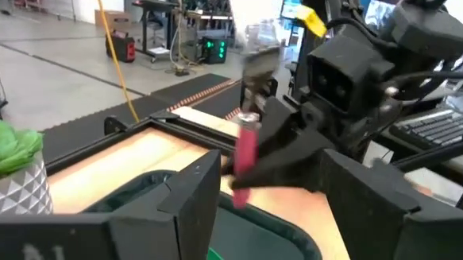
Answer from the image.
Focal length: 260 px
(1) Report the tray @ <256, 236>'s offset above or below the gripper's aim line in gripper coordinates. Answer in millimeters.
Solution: 273 down
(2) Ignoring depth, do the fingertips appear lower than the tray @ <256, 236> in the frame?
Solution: no
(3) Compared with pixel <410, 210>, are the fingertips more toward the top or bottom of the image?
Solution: top
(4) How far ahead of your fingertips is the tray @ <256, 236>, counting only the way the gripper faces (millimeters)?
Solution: 238
